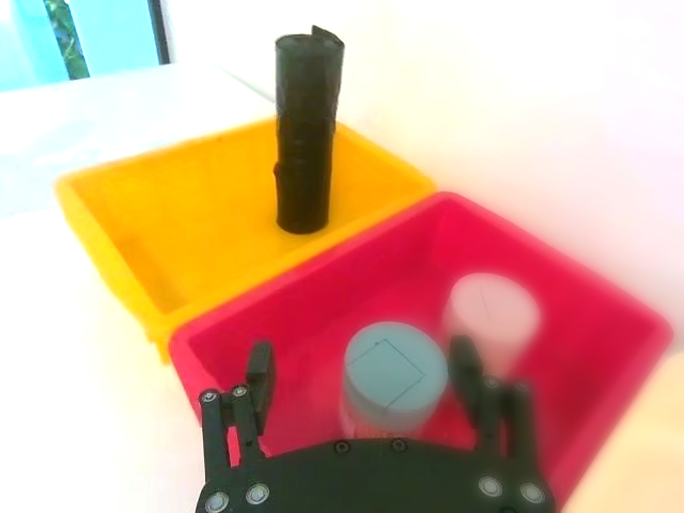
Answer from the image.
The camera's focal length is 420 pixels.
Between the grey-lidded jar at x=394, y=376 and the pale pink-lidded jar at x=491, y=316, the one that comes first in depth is the grey-lidded jar.
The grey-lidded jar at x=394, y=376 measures 0.047 m across.
